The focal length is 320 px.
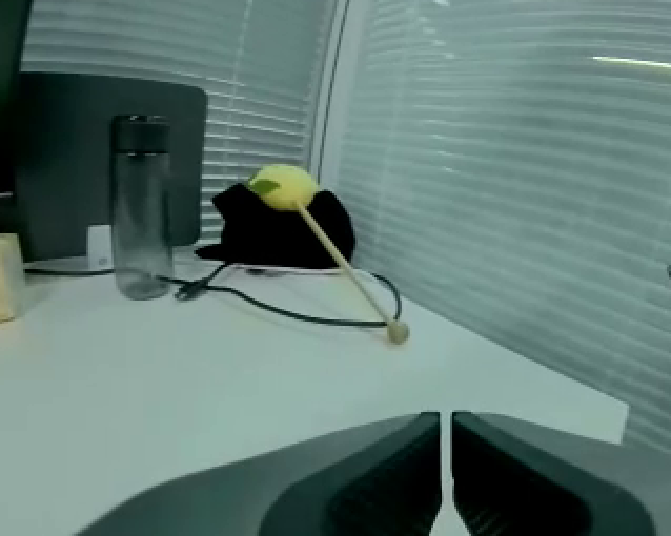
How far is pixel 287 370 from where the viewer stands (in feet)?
0.92

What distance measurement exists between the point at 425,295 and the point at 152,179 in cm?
40.0

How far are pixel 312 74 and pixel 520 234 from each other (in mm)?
513

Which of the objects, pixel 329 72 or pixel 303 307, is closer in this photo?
pixel 303 307

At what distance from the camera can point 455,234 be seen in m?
0.43

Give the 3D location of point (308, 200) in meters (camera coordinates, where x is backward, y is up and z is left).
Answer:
(-0.510, 0.105, 0.045)

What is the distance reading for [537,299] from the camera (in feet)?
1.09

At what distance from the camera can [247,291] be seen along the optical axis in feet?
1.40

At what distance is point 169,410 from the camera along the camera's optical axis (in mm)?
227

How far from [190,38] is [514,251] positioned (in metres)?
0.59

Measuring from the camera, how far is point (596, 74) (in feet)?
0.77

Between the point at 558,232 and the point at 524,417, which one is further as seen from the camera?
the point at 558,232

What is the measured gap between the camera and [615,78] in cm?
21.9

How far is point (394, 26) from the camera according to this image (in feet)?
1.56

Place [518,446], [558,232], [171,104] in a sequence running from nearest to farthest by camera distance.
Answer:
[518,446]
[558,232]
[171,104]

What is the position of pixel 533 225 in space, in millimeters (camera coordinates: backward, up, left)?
(-328, 52, -234)

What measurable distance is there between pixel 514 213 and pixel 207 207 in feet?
1.63

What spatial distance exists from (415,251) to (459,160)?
0.528 ft

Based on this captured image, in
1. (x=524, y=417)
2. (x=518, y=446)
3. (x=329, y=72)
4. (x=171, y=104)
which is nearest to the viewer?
(x=518, y=446)

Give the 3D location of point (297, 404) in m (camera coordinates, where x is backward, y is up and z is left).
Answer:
(-0.242, -0.104, 0.032)

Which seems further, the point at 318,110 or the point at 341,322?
the point at 318,110

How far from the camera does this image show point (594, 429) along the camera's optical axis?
186 mm

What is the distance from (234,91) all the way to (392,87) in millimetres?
273
